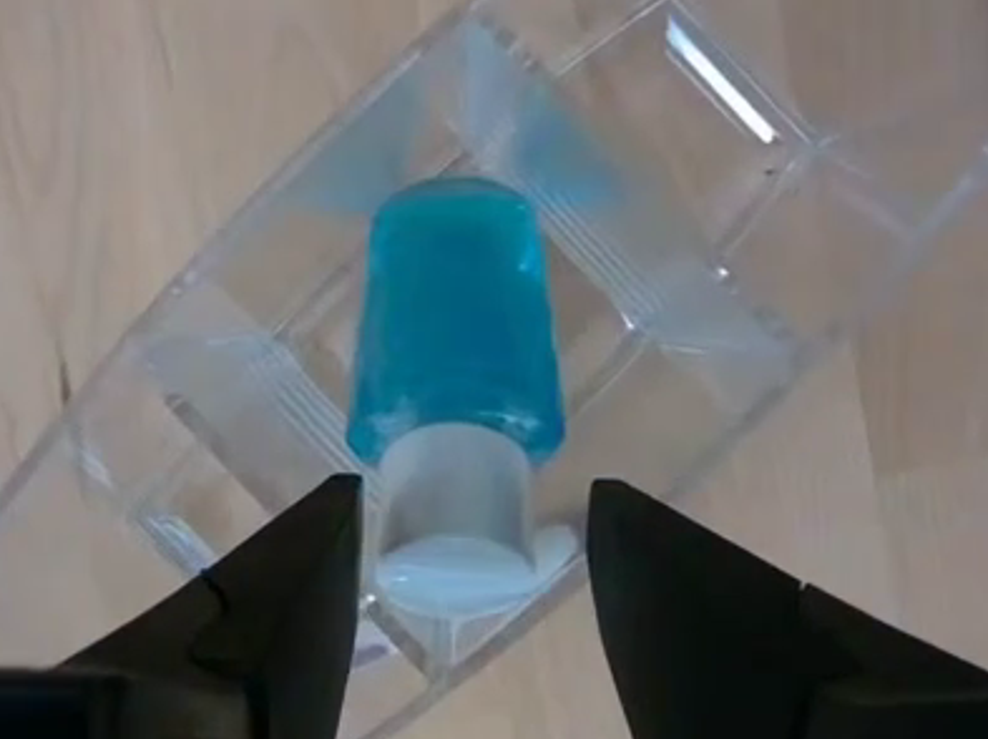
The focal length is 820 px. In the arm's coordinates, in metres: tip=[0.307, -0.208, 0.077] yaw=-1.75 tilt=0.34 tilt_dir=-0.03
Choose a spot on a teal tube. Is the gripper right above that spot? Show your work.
Teal tube: pixel (451, 340)
Going straight down, the gripper lands at: (472, 511)
Offset right in the picture ≈ -0.003 m
Offset up in the picture ≈ 0.023 m
Picture right, in the arm's axes = (cos(yaw), sin(yaw)) = (cos(-1.75), sin(-1.75)) = (-0.178, -0.984)
Picture up, in the arm's axes = (-sin(yaw), cos(yaw)) = (0.984, -0.178)
Move = offset right × picture right + offset up × picture up = -0.003 × (-0.178, -0.984) + 0.023 × (0.984, -0.178) = (0.023, -0.001) m
New position = tip + move = (0.307, -0.208) + (0.023, -0.001) = (0.330, -0.209) m
Distance to move = √(0.023² + (-0.001)²) = 0.023 m
Lined up (within 0.02 m)? 0.023 ≥ 0.02, so no
